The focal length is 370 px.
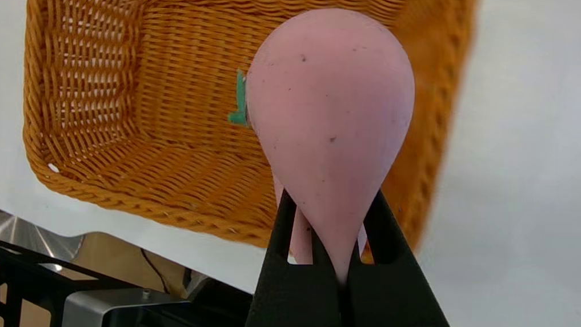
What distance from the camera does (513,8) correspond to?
27.6 centimetres

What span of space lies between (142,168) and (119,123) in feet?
0.22

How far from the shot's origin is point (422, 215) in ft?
0.67

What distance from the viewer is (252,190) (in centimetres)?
26.7

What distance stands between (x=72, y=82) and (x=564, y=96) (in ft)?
1.21

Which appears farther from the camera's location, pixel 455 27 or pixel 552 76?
pixel 552 76

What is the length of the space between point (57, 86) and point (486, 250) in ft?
1.15

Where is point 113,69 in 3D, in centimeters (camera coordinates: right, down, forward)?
(-14.9, -7.9, 30.9)

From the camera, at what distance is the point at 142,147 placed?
1.021 feet

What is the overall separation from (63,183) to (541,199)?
0.35 meters

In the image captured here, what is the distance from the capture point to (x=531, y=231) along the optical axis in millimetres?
284

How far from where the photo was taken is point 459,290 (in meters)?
0.30

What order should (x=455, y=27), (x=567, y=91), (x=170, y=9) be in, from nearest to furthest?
(x=455, y=27), (x=567, y=91), (x=170, y=9)

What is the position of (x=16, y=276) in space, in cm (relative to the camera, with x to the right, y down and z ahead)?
(-29.0, 12.0, 38.6)

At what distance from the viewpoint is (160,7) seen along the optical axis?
1.051 feet

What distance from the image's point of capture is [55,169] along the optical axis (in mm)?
261

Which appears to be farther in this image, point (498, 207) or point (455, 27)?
point (498, 207)

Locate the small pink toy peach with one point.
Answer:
(332, 110)
